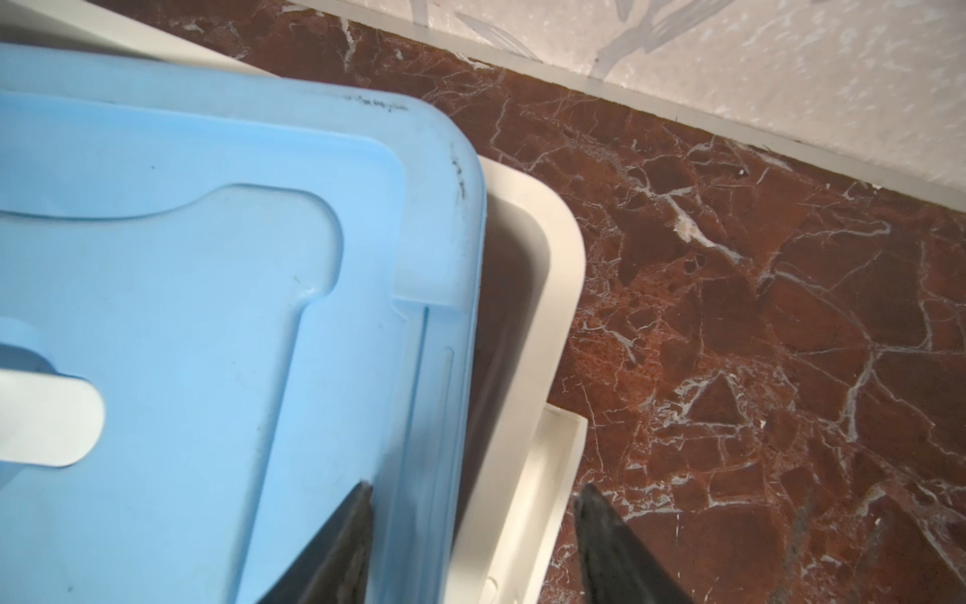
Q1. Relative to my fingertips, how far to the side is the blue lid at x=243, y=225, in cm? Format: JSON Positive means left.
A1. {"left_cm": 7.7}

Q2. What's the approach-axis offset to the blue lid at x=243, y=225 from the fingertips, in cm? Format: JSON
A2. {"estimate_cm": 5.5}

